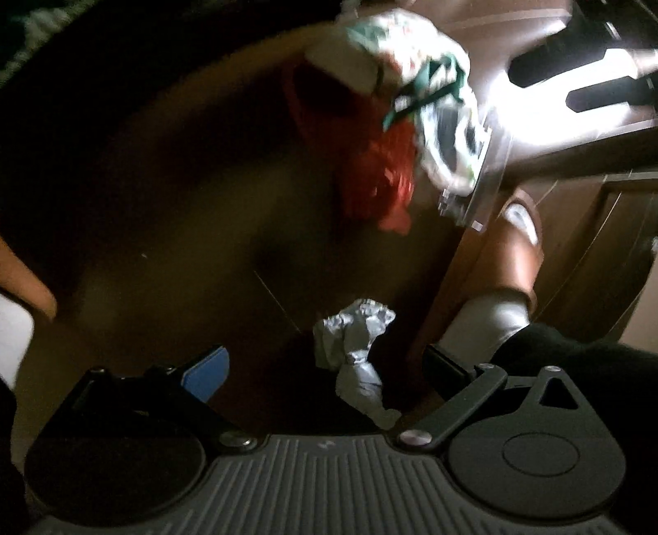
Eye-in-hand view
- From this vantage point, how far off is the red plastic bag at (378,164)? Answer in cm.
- 27.3 cm
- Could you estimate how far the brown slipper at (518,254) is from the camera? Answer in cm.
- 29.4 cm
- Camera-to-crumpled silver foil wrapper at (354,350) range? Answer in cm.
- 31.0 cm
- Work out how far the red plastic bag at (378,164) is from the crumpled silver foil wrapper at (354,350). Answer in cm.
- 18.4 cm
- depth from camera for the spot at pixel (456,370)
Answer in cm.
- 10.1 cm
